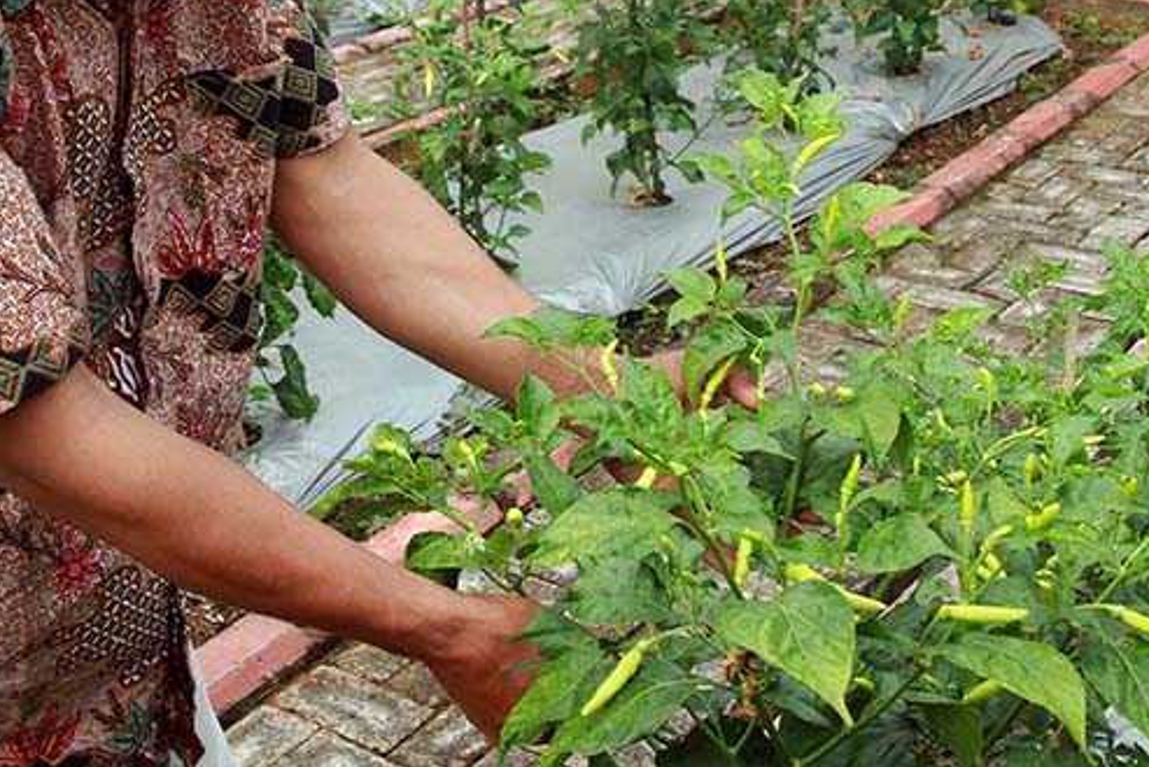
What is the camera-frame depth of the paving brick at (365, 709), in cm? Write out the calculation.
Edges: (294, 682), (413, 733)
Physical size across the view ≈ 23.9 cm
Apparent size = √((413 − 294)² + (733 − 682)²) = 129 px
Focal length ≈ 1720 px
Depth = focal length × physical size ÷ apparent size = 1720 × 23.9 ÷ 129 = 318.7 cm
